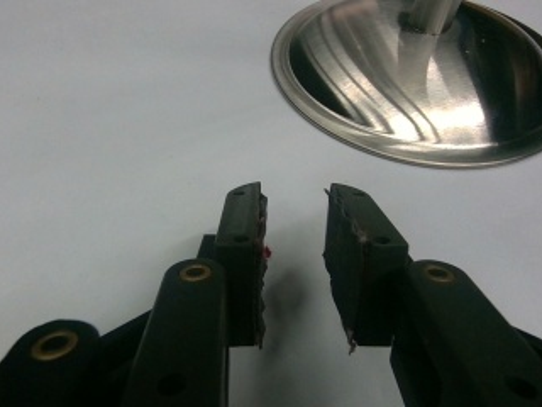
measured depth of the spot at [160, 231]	12.9 centimeters
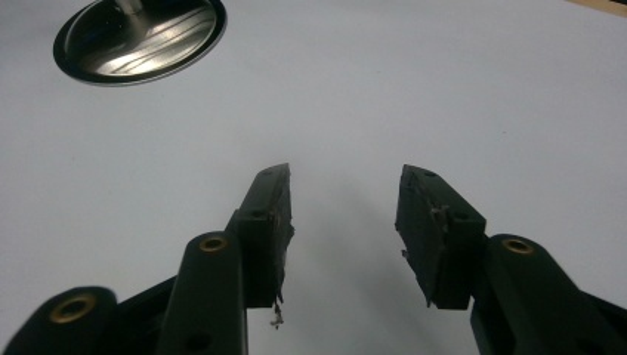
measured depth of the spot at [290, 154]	20.7 centimeters
